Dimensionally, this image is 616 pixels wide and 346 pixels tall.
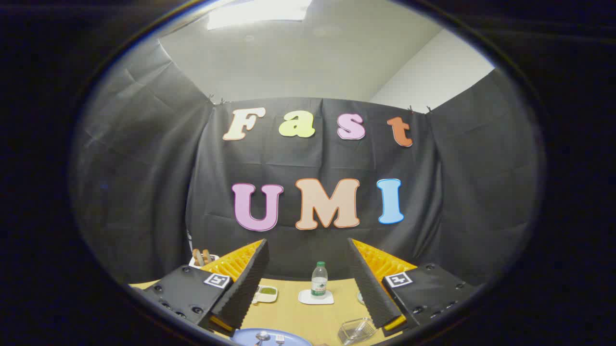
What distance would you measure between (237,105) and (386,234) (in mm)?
1463

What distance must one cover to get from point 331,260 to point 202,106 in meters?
1.556

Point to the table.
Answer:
(308, 313)

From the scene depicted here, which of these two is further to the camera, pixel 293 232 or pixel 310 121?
pixel 310 121

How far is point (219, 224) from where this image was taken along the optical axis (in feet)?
2.445

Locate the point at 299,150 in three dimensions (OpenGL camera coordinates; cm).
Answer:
(-7.1, 19.6, -91.2)

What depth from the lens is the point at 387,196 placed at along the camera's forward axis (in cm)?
83.7

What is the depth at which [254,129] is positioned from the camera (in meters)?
0.945

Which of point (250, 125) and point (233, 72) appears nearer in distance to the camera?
point (250, 125)

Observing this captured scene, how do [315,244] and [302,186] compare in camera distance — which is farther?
[302,186]

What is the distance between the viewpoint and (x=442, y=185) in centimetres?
81.6

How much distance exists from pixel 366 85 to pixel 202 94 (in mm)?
1987

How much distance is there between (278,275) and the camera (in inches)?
26.78

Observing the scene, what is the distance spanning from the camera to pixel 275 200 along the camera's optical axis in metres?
0.808

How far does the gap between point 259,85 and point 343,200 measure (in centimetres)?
196.0

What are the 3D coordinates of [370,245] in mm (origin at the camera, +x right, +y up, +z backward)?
(326, -415, -749)

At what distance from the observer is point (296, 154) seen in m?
0.903

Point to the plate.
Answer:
(245,337)

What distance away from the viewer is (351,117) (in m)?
1.004
